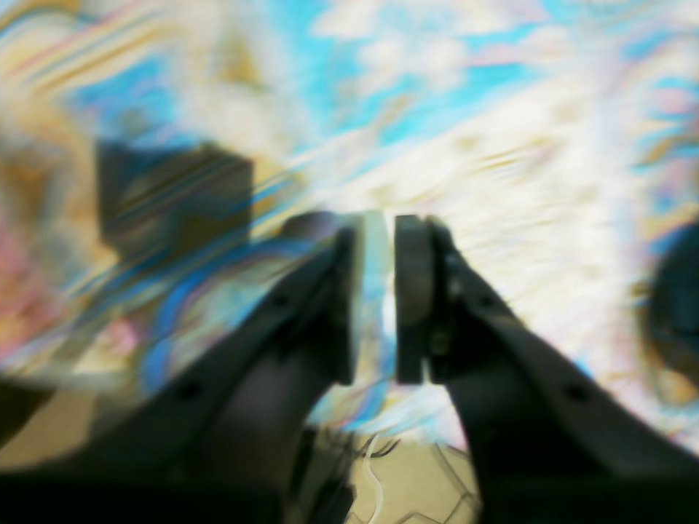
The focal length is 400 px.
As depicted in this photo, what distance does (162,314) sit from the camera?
143mm

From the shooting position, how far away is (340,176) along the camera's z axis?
0.441ft

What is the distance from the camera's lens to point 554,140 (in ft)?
0.44

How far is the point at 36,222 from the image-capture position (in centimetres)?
13.2

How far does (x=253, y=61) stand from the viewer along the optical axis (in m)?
0.12

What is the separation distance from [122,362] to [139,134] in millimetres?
78

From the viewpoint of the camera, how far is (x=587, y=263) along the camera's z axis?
0.489 ft

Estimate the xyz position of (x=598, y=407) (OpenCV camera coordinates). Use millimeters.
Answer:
(39, 23, 57)

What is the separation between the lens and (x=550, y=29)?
0.12 meters

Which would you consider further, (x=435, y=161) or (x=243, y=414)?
(x=435, y=161)

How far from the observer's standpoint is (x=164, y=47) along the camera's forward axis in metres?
0.12

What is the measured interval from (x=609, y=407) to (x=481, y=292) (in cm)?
3.5

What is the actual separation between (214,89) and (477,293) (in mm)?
99

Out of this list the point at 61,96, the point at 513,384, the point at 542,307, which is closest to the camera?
the point at 513,384

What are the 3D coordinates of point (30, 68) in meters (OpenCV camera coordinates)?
(-0.090, -0.055, 0.122)

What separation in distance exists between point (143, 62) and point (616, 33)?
15.2cm

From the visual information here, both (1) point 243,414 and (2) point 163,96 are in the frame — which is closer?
(1) point 243,414

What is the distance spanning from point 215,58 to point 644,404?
0.22 metres

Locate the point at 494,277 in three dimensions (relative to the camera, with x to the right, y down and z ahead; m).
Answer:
(0.056, 0.006, 0.148)

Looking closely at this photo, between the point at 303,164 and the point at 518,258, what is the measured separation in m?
0.09

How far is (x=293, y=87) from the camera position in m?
0.13

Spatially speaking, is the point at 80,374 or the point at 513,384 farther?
the point at 80,374

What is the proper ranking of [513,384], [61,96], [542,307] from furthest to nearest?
[542,307], [61,96], [513,384]
